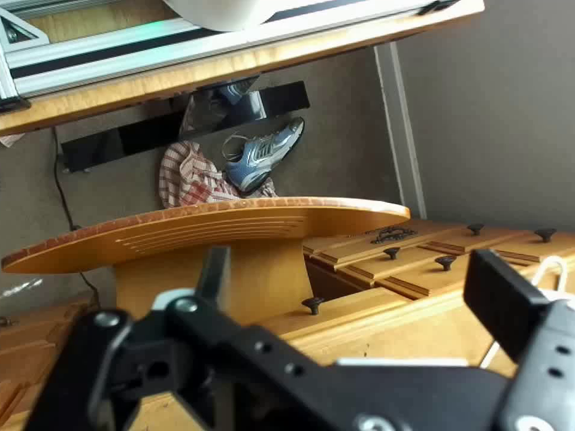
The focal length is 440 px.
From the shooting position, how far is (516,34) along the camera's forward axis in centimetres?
87.5

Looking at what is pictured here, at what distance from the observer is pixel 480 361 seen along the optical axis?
56.8 centimetres

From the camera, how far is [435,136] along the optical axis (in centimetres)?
118.9

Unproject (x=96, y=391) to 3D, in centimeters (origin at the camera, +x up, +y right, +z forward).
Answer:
(-3.4, -3.7, 8.3)

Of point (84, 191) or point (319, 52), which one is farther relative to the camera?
point (84, 191)

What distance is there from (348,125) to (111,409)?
1.333 m

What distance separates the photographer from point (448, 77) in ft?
3.574

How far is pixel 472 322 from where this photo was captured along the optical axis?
1.850ft

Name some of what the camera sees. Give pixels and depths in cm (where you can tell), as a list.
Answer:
- wooden chair (272,230)
- checked cloth (191,173): 114.6 cm
- floor (349,137): 136.2 cm

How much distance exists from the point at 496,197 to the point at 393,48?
0.539 meters

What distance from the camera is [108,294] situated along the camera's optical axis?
1138mm

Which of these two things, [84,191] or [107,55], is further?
[84,191]

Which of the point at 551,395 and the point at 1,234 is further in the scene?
the point at 1,234

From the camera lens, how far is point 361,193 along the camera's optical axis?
4.515 feet

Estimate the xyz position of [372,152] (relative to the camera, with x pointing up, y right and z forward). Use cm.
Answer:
(19.7, 26.2, 138.3)

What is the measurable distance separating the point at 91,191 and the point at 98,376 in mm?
1139

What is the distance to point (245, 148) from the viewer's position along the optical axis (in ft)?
4.057

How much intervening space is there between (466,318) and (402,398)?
523 millimetres
